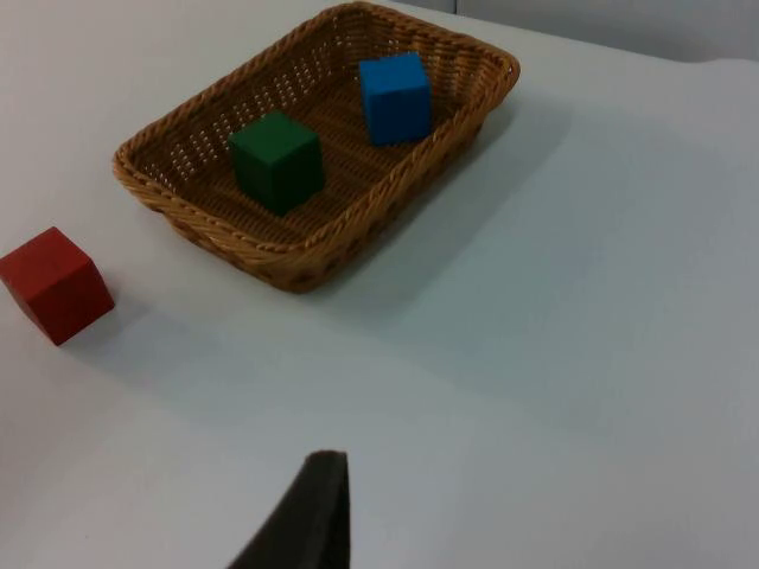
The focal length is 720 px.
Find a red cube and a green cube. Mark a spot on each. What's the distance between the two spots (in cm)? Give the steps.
Red cube: at (51, 277), depth ~ 47.2 cm
Green cube: at (275, 151), depth ~ 52.4 cm
Offset in the image plane ~ 16.7 cm
Depth offset = 52.4 - 47.2 = 5.2 cm
Distance = sqrt(offset in the image plane**2 + depth offset**2) = sqrt(16.7**2 + 5.2**2) = 17.5 cm
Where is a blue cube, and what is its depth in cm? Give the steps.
Position in the image: (396, 95)
Opposite edges: (390, 57), (404, 142)
Apparent size = sqrt((404 - 390)**2 + (142 - 57)**2) = 86 px
Real size ~ 6.8 cm
Distance = focal length * real size / apparent size = 720 * 6.8 / 86 = 56.9 cm
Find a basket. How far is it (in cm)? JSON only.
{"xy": [174, 165], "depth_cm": 56.1}
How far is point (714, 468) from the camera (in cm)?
41.6
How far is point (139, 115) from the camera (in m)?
0.667
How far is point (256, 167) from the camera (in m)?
0.529
